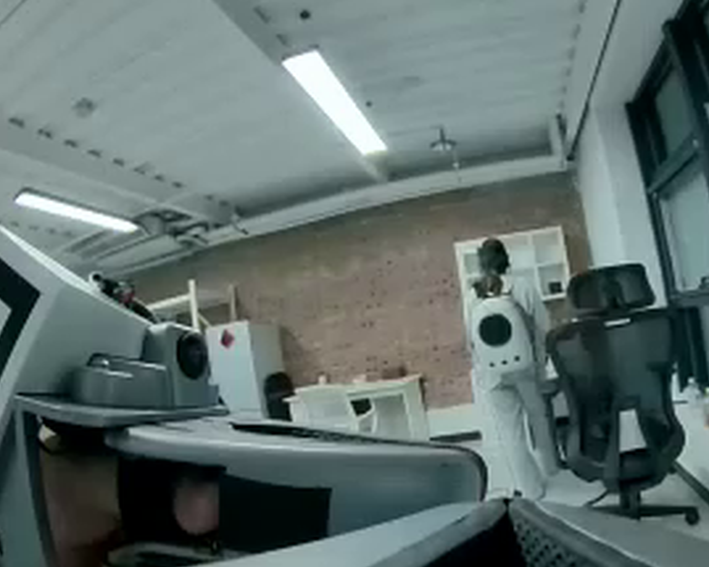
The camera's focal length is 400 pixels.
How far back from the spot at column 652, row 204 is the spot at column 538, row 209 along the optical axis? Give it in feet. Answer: 4.3
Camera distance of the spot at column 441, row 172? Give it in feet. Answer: 11.9
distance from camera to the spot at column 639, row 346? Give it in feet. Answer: 3.7
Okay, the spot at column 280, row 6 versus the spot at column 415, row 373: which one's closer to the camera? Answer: spot at column 280, row 6
